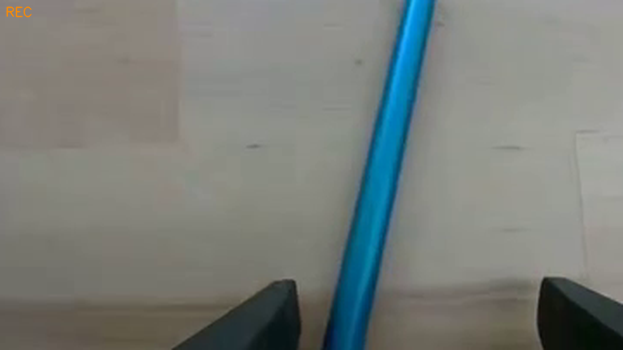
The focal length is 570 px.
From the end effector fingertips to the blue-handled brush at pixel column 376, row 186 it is 1 inch.
